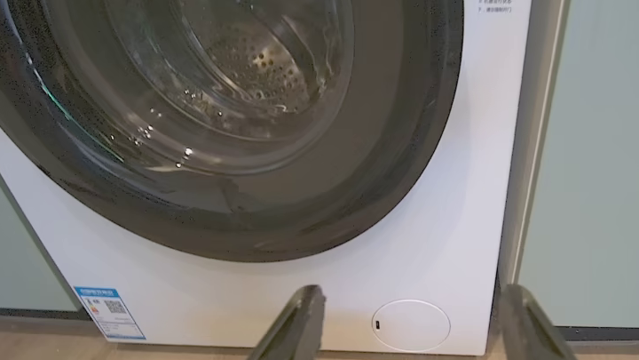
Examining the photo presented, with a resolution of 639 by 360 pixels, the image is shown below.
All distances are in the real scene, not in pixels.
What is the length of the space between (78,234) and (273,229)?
0.284m

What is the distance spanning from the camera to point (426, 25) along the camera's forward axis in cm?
37.1

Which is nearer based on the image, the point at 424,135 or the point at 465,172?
the point at 424,135

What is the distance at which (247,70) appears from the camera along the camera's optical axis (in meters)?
0.488

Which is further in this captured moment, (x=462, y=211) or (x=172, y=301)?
(x=172, y=301)

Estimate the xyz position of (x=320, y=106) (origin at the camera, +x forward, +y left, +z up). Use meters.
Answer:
(0.467, -0.003, 0.075)

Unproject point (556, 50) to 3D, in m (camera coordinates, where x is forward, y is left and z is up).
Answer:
(0.399, -0.226, 0.127)

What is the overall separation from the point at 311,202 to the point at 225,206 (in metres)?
0.101

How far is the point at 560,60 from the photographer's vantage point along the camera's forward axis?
0.403 meters

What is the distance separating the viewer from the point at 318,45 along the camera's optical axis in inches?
17.54

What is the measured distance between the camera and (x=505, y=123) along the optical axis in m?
0.430

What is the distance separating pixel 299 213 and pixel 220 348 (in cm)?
36.1

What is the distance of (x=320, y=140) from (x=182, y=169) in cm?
16.9

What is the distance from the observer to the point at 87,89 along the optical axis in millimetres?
523

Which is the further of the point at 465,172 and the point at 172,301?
the point at 172,301

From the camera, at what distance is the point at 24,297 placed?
75.1 cm

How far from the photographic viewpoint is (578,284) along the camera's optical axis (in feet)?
1.717

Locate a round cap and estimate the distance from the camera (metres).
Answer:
(411, 326), 0.598 metres
